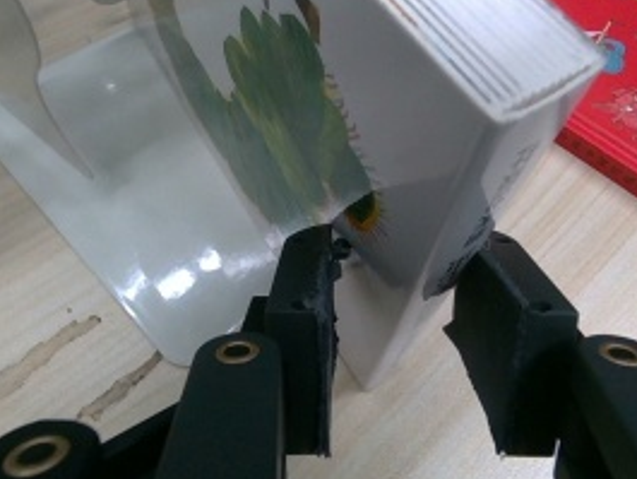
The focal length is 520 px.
Tell me the distance between the camera and the point at 94,330. (in centimeters) Answer in JSON.
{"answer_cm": 16.8}
How far away from the viewer does the point at 109,345 sit in centimeters? Answer in JSON.
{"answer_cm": 16.6}
When you look at this picture and think about how far things are from the camera, which would you say is nearer, the point at 626,196 or the point at 203,68? Answer in JSON.
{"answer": "point at 203,68"}
How far away does the point at 164,148 sit from the point where this was shot in centimeters? Answer in JSON.
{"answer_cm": 19.8}
i need the depth for the point at 195,169
(in centimeters) Answer in JSON.
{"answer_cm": 19.4}
How far into the scene is the point at 61,140, counting from the camera in centimeters? Answer in JSON.
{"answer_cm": 16.1}
Roughly how far is the point at 109,345 from the point at 195,169 in the actual scene in centimeters? Answer in JSON.
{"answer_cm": 6.8}
